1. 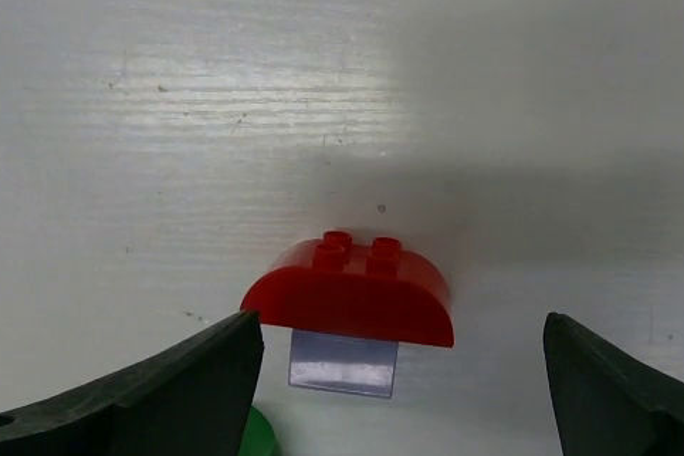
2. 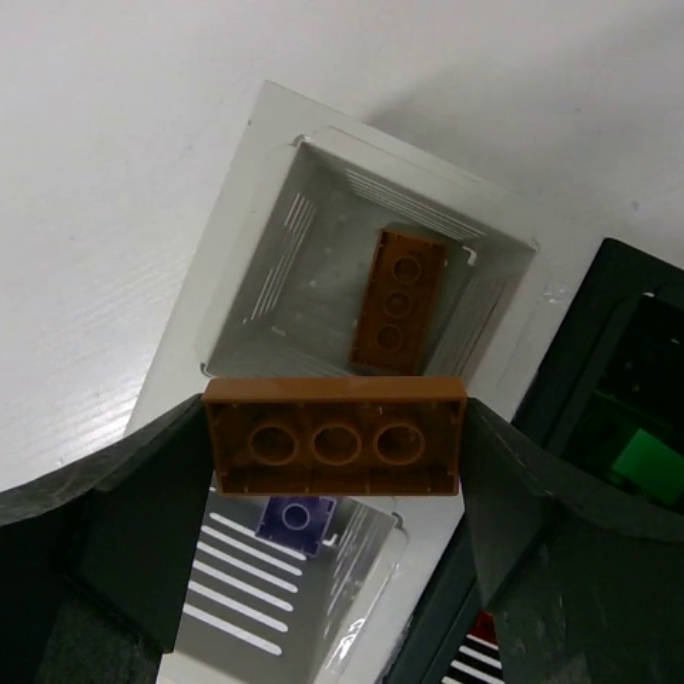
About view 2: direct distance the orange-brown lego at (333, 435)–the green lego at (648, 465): 145 millimeters
